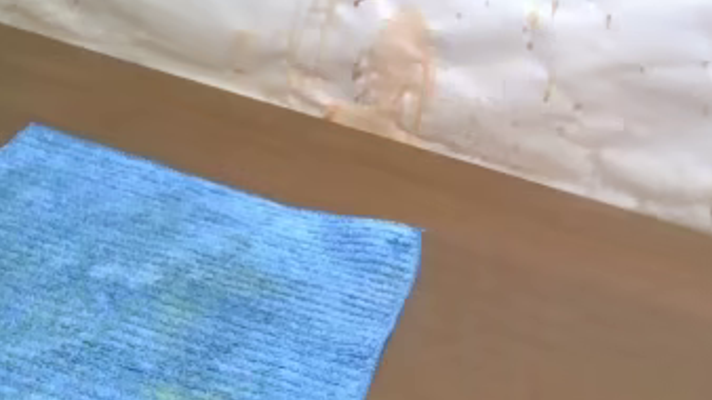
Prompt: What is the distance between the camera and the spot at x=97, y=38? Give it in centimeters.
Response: 67.5 cm.

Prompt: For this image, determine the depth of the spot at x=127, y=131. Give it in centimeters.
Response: 54.4 cm.

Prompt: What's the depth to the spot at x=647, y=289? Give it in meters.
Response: 0.485 m.

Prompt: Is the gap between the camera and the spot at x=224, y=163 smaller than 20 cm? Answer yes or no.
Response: No.

